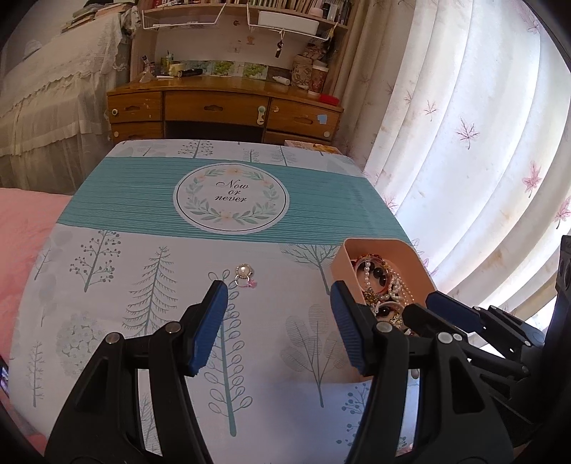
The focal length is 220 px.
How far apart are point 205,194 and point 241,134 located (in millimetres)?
716

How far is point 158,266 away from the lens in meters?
0.240

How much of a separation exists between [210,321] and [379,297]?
0.230 m

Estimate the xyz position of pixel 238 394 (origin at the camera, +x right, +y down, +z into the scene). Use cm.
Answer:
(-3.8, 16.1, 15.7)

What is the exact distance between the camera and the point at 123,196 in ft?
1.024

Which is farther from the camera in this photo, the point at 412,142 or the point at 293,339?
the point at 412,142

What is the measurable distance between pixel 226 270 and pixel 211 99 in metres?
0.863

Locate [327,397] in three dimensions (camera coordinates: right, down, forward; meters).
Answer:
(0.048, 0.175, 0.165)

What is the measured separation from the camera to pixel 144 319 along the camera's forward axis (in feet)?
0.615

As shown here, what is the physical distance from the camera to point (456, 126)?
13.20 inches

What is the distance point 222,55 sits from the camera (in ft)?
3.515

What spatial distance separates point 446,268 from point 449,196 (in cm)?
16.8

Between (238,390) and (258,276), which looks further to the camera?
(258,276)

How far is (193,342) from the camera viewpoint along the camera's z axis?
0.227 ft

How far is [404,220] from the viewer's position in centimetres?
53.7

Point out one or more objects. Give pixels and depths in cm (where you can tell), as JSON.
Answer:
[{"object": "table", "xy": [178, 389], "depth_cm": 4.6}, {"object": "wooden desk", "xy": [221, 107], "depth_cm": 85.6}, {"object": "small pink charm", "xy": [252, 284], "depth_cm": 25.2}, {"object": "pink bed cover", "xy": [21, 232]}]

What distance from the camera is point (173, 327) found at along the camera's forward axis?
2.89 inches

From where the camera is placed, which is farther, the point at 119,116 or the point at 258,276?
the point at 119,116
